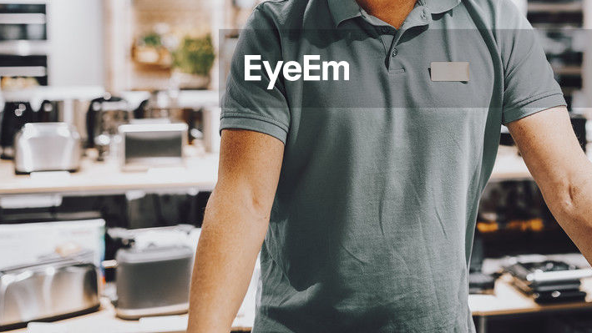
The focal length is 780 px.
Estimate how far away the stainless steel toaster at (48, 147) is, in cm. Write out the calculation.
Edge pixels: (14, 148), (81, 148)
True size ≈ 27.5 cm
Size in pixels = 81 - 14 = 67 px
Depth = focal length × true size / size in pixels = 780 × 27.5 / 67 = 320.1 cm
